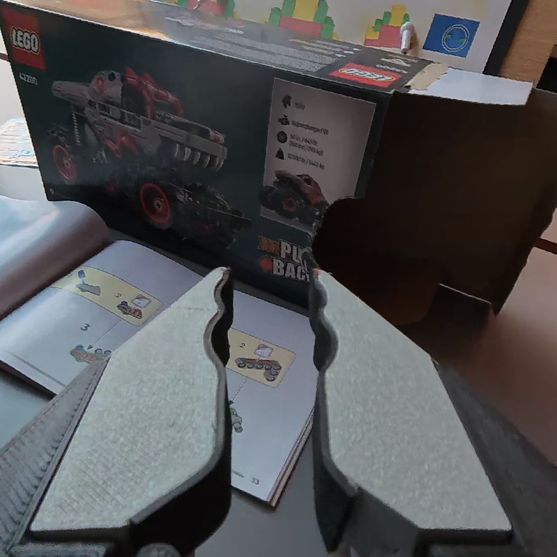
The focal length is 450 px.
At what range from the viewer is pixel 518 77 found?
321mm

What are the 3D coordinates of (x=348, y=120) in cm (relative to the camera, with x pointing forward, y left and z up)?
(22.7, -3.4, 7.5)

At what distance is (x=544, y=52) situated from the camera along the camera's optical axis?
12.40 inches

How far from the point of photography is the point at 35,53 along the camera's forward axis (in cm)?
30.0

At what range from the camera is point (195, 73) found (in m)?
0.253

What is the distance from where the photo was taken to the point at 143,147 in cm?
29.6

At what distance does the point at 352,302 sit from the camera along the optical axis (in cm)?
11.6

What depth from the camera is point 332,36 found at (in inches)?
14.12

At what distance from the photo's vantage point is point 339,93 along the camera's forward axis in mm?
223

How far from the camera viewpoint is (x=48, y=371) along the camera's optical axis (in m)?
0.234
